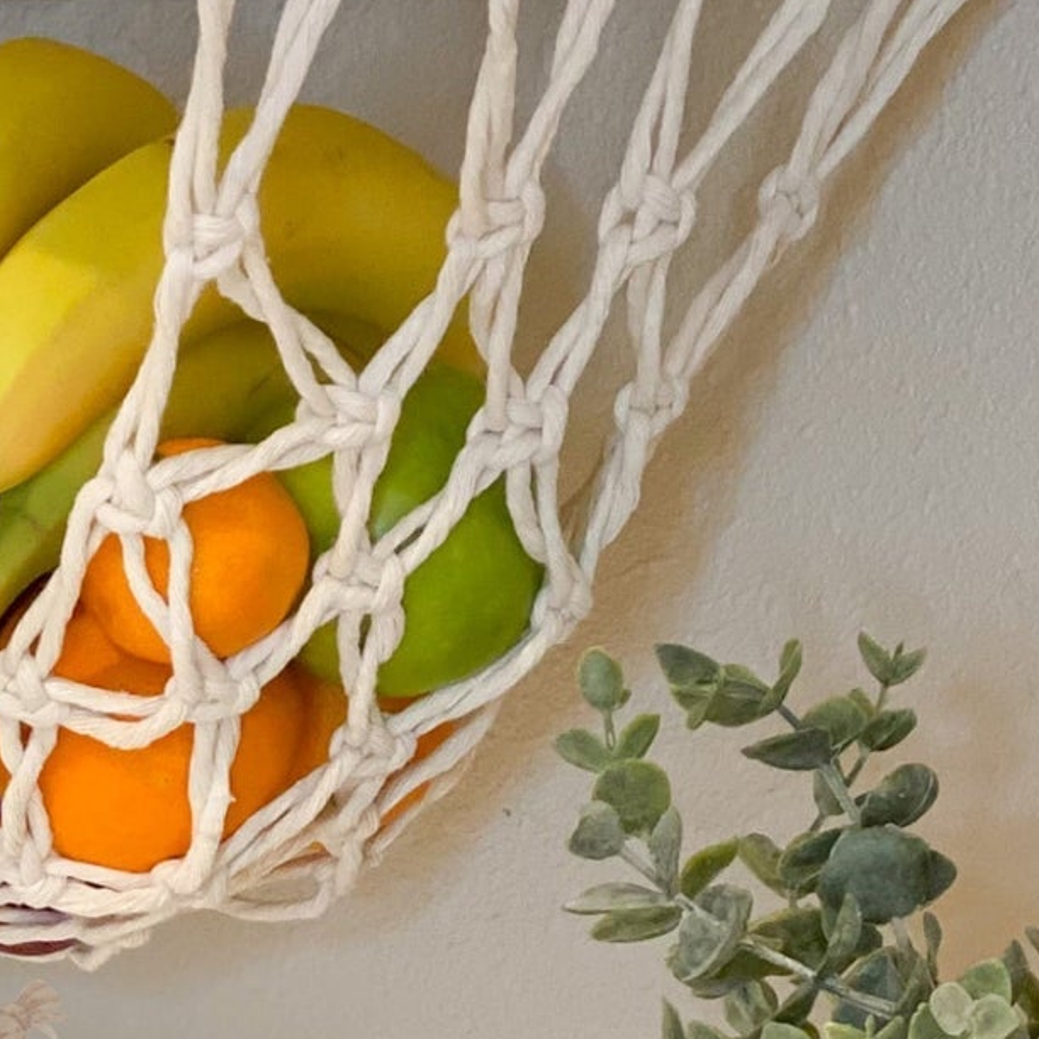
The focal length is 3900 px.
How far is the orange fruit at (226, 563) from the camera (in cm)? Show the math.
Opposite edges: (82, 611), (304, 519)
True size ≈ 5.3 cm
Apparent size = sqrt((304 - 82)^2 + (611 - 519)^2) = 240 px
Depth = focal length * true size / apparent size = 3900 * 5.3 / 240 = 86.1 cm
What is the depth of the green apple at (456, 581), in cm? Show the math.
Opposite edges: (435, 358), (435, 690)
True size ≈ 7.7 cm
Apparent size = 690 - 358 = 332 px
Depth = focal length * true size / apparent size = 3900 * 7.7 / 332 = 90.5 cm
